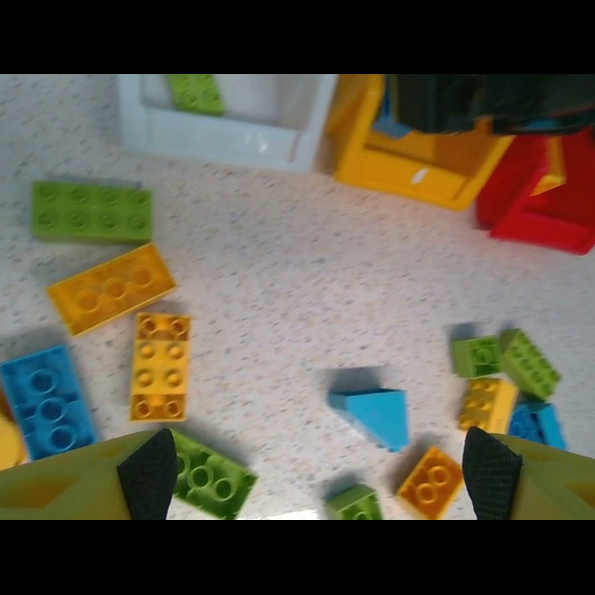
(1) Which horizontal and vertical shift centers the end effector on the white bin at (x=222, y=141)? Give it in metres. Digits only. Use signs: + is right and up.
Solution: -0.063, 0.050
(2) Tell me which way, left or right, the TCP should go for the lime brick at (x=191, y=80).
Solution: left
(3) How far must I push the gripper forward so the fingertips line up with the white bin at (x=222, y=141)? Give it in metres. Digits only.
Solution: 0.201
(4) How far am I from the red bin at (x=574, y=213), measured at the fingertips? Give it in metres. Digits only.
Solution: 0.395
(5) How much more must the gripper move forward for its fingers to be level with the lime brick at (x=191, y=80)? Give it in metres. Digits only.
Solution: 0.246
